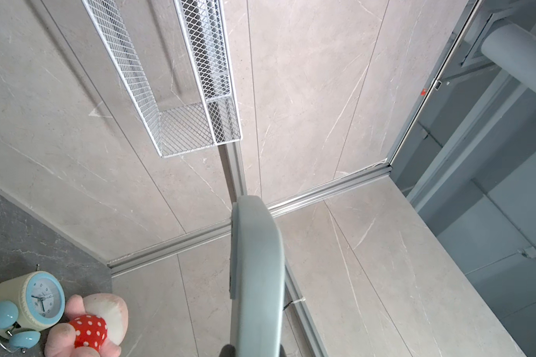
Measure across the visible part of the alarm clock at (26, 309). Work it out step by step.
Actual size ~ 8.6 cm
Endpoints: (0, 283), (45, 328)
Size in the image = sqrt((45 - 0)**2 + (328 - 283)**2) = 64 px
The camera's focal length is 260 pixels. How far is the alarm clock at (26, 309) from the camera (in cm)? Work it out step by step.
Depth = focal length * actual size / size in the image = 260 * 8.6 / 64 = 34.9 cm
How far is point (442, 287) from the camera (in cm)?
70.3
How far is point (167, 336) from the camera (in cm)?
70.1
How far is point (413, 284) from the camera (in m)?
0.716
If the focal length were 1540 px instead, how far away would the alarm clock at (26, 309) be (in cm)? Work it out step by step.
Depth = focal length * actual size / size in the image = 1540 * 8.6 / 64 = 206.9 cm
